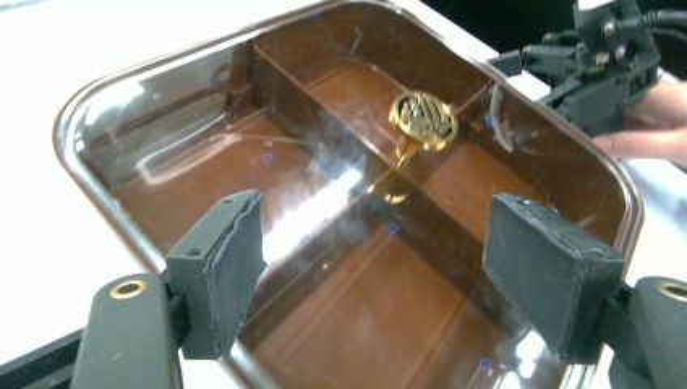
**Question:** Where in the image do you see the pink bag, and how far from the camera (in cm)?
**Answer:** Not in this picture.

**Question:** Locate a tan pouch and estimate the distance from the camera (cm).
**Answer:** Not in view.

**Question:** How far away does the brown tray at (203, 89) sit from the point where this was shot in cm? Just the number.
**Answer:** 21.7

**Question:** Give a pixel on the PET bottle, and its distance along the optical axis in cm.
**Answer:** No PET bottle in this image.

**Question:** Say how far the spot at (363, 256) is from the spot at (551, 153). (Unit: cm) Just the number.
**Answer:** 15.7

